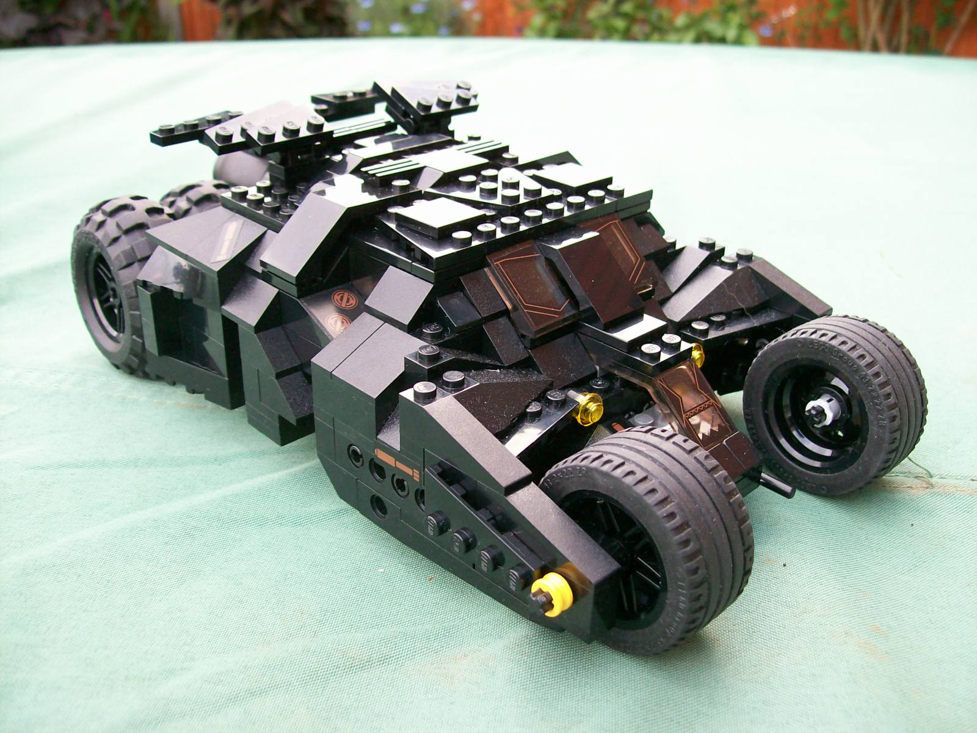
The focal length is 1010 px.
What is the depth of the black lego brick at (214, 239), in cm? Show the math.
Edges: (148, 233), (266, 228)
Real size: about 3.1 cm
Size in the image = sqrt((266 - 148)^2 + (233 - 228)^2) = 118 px
Depth = focal length * real size / size in the image = 1010 * 3.1 / 118 = 26.5 cm
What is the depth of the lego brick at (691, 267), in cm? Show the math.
Edges: (665, 281), (716, 241)
Real size: about 1.8 cm
Size in the image = sqrt((716 - 665)^2 + (281 - 241)^2) = 65 px
Depth = focal length * real size / size in the image = 1010 * 1.8 / 65 = 28.0 cm
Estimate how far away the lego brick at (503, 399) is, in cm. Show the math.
Edges: (484, 426), (540, 373)
Real size: about 1.7 cm
Size in the image = sqrt((540 - 484)^2 + (426 - 373)^2) = 77 px
Depth = focal length * real size / size in the image = 1010 * 1.7 / 77 = 22.3 cm
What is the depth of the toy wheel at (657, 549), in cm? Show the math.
Edges: (609, 435), (690, 637)
Real size: about 4.5 cm
Size in the image = sqrt((690 - 609)^2 + (637 - 435)^2) = 218 px
Depth = focal length * real size / size in the image = 1010 * 4.5 / 218 = 20.8 cm
